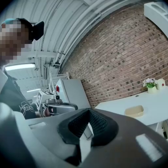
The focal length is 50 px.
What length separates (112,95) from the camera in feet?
2.802

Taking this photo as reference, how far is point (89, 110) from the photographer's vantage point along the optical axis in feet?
0.335

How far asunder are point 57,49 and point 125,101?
243.1 cm

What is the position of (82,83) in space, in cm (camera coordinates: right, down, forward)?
(-5.2, -2.3, 139.7)

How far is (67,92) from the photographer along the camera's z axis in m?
0.984

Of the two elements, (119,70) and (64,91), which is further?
(64,91)

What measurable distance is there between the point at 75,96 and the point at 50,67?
1.820 metres

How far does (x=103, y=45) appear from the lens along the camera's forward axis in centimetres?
80.1

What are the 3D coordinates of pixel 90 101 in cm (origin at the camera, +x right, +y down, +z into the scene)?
(16.0, 46.8, 129.1)

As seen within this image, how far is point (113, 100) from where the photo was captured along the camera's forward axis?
33.44 inches

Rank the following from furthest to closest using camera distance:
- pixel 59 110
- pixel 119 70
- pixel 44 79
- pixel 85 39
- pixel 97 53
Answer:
pixel 44 79
pixel 85 39
pixel 97 53
pixel 119 70
pixel 59 110

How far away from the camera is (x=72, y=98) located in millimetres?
1005

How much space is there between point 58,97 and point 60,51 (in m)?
1.637

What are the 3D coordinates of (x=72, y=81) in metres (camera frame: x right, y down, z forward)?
(-0.259, -0.058, 1.157)

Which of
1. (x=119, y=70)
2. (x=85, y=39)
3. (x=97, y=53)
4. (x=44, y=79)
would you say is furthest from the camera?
(x=44, y=79)

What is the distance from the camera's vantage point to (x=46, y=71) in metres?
2.063

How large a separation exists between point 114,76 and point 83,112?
2.927 ft

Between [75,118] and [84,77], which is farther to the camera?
[84,77]

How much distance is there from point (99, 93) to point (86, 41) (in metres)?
1.345

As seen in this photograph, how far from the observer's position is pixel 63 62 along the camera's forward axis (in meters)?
2.094

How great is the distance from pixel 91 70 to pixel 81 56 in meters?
0.532

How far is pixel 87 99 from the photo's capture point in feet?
4.399

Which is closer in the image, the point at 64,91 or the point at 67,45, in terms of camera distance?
the point at 64,91
